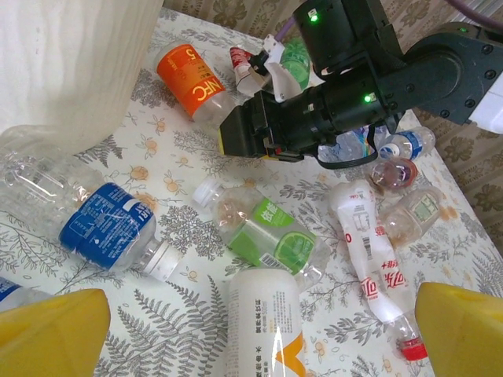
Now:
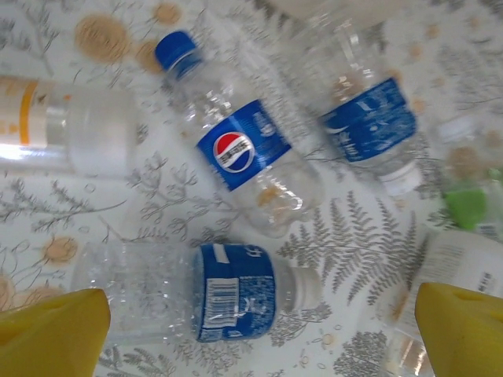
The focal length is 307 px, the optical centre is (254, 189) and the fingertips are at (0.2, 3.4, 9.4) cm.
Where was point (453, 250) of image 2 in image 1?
[236, 295]
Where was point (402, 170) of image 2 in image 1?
[155, 256]
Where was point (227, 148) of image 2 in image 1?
out of view
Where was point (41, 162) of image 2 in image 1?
out of view
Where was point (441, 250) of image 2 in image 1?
[230, 298]
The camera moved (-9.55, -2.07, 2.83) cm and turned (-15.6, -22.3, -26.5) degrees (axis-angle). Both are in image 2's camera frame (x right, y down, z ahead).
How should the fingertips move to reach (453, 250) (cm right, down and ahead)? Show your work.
Same point in image 1: (236, 295)
Lens distortion: small
Corrected for the turn = (236, 295) rotated by (15.6, 22.3, 26.5) degrees = (327, 220)
Parallax in x = 327 − 453 = -126 px
Pixels from centre = 327 − 254 = 73 px
Depth = (focal length × move right − pixels from centre × move ahead) / parallax = (307 × (-9.55) − 73 × 2.83) / (-126) = (-2931.85 − 206.59) / (-126) = -3138.44 / (-126) = 24.9 cm
Right of the camera ≈ 16.4 cm
Down from the camera ≈ 5.1 cm
Offset = (right, down, depth) − fingertips = (16.4, 5.1, 24.9) − (0.2, 3.4, 9.4) = (16.2, 1.7, 15.5) cm
Between the fingers? no
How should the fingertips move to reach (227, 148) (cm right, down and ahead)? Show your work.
Same point in image 1: out of view, so can't triangulate
Estimated depth ≈ 19.9 cm
Right of the camera = (x − centre x) × depth / focal length = (227 − 254) × 19.9 / 307 = -1.8 cm
Down from the camera = (y − centre y) × depth / focal length = (148 − 189) × 19.9 / 307 = -2.7 cm
Offset = (right, down, depth) − fingertips = (-1.8, -2.7, 19.9) − (0.2, 3.4, 9.4) = (-2.0, -6.1, 10.5) cm
Between the fingers? no
